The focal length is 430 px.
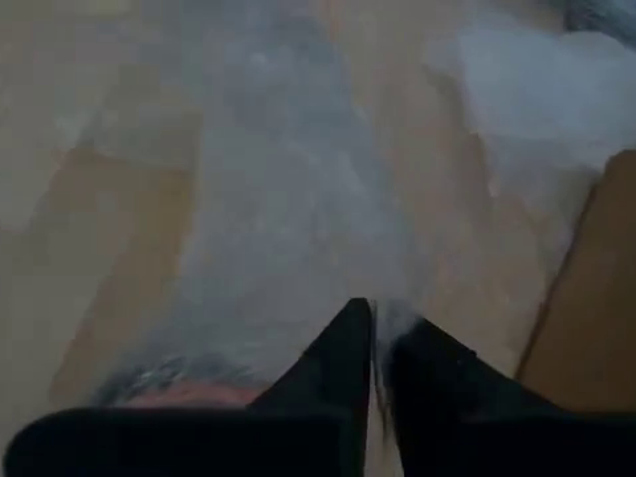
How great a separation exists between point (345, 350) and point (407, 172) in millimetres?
239

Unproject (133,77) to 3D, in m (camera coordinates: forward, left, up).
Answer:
(0.257, 0.109, 0.095)

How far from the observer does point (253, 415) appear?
0.034 meters

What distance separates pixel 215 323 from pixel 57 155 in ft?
0.403

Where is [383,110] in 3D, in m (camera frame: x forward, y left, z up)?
(0.304, -0.047, 0.091)

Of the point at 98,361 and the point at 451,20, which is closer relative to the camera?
the point at 98,361

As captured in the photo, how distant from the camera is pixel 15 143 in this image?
22.6cm

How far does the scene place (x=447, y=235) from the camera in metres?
0.291

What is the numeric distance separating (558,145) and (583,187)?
38 mm

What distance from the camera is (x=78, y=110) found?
0.241 metres

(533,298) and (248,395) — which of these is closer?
(248,395)

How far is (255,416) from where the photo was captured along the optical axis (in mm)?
34

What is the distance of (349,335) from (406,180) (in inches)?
9.01

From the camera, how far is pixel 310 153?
0.915 ft

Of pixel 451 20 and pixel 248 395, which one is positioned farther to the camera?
pixel 451 20

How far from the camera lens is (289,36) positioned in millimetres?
298

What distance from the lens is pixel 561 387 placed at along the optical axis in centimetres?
23.0
